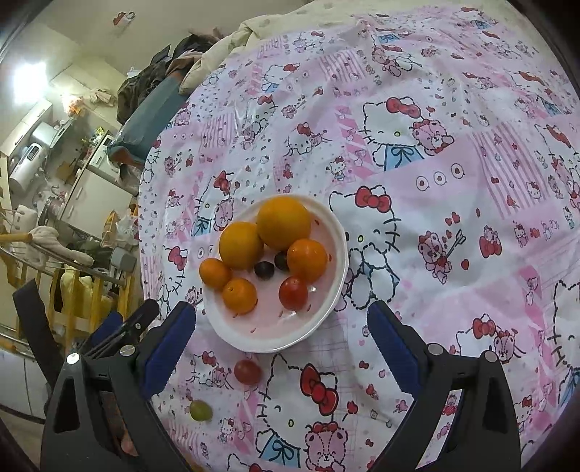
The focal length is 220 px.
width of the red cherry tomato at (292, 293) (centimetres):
3.1
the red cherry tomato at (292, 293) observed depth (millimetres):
221
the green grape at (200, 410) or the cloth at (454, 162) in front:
cloth
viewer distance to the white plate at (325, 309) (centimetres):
19.9
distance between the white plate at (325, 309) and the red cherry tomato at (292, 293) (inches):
1.5
